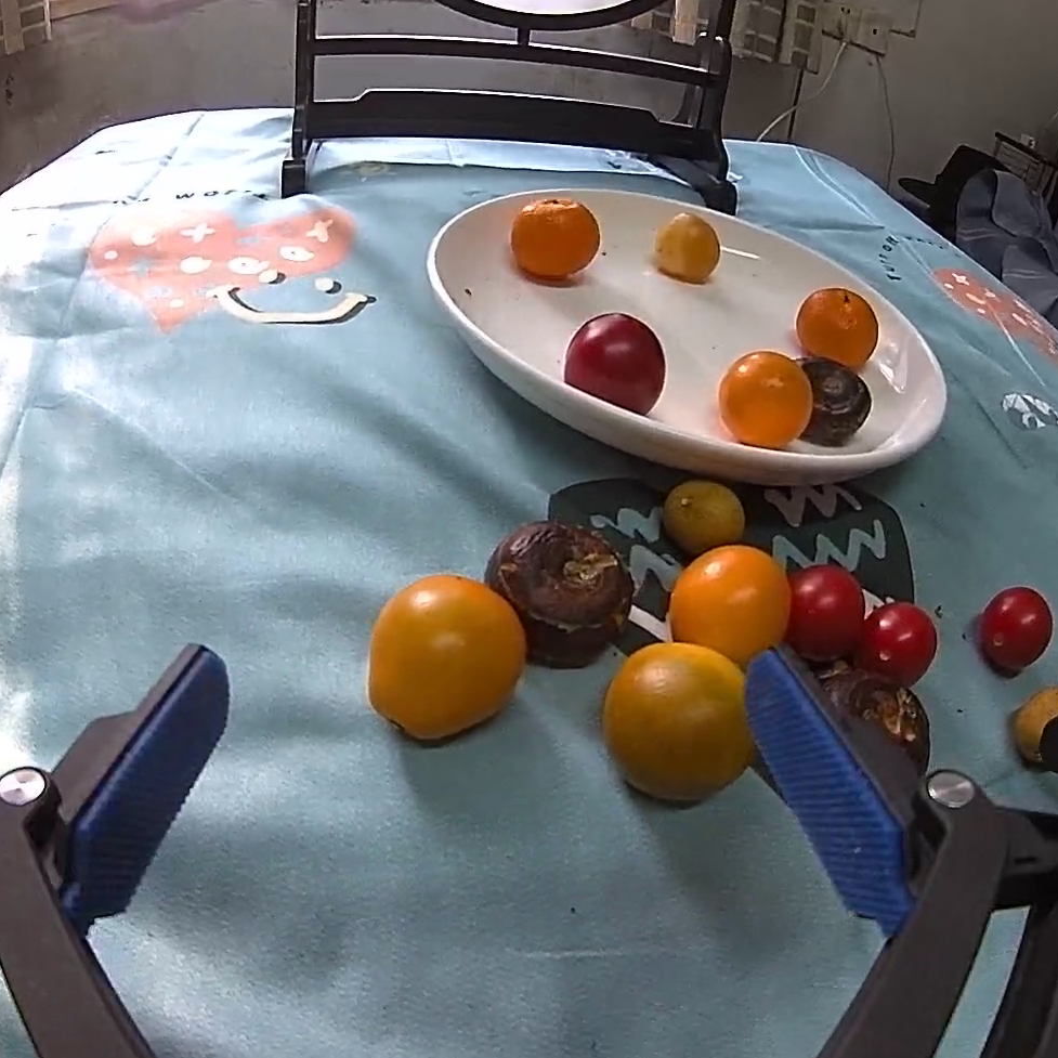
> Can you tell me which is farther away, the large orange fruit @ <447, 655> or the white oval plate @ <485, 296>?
white oval plate
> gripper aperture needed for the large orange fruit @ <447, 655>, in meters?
0.039
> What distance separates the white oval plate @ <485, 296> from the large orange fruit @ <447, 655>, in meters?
0.210
